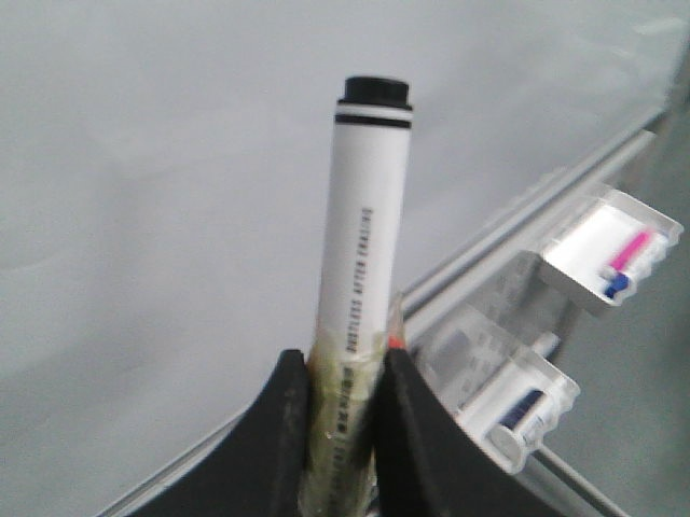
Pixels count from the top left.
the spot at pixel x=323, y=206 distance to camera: 246 mm
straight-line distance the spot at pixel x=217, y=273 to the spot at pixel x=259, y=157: 50 mm
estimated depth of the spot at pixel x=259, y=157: 204 mm
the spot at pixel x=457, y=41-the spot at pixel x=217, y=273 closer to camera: the spot at pixel x=217, y=273
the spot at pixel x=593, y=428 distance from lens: 1337 mm
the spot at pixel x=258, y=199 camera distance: 214 mm
